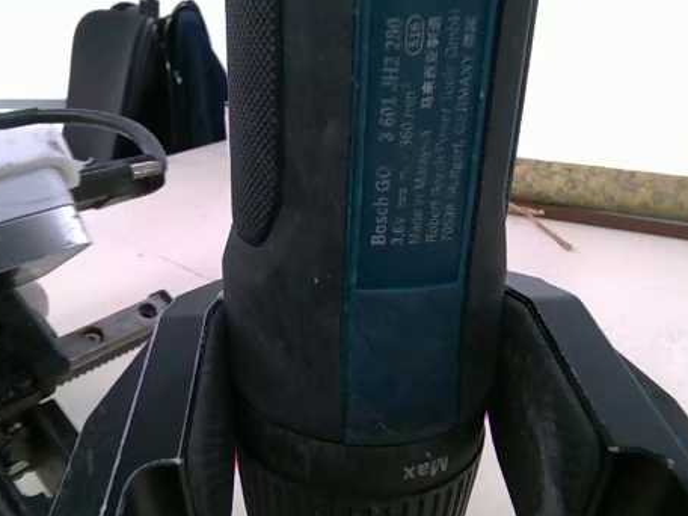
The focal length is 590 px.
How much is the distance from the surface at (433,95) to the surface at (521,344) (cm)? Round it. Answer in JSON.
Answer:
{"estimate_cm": 3}
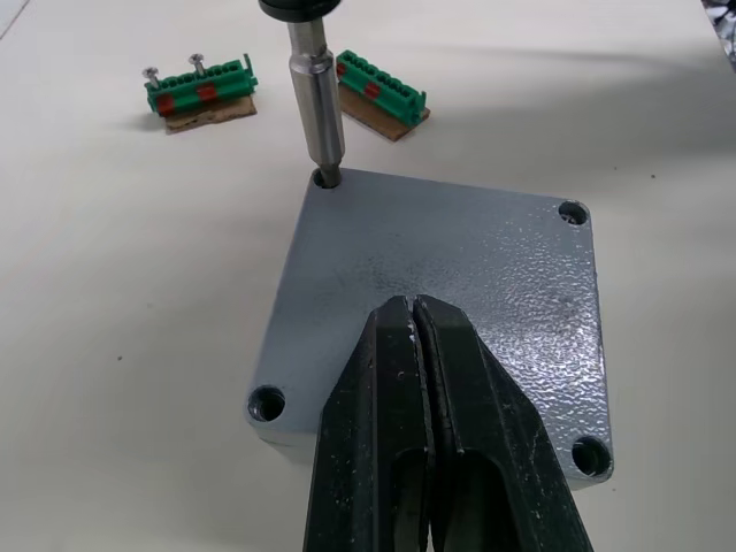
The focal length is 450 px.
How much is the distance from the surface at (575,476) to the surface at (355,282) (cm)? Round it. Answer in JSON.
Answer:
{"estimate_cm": 6}
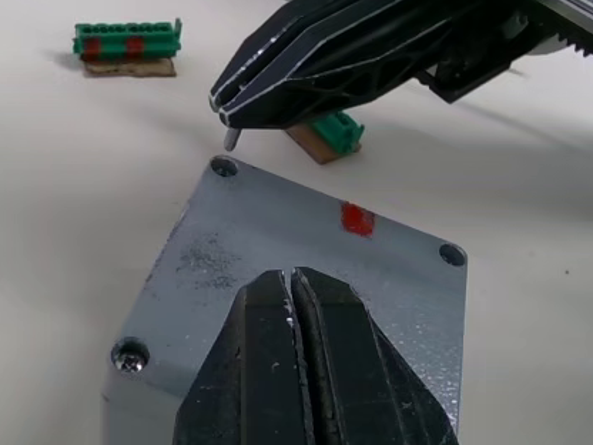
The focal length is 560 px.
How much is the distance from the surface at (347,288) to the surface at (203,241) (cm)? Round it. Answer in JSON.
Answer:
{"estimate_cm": 5}
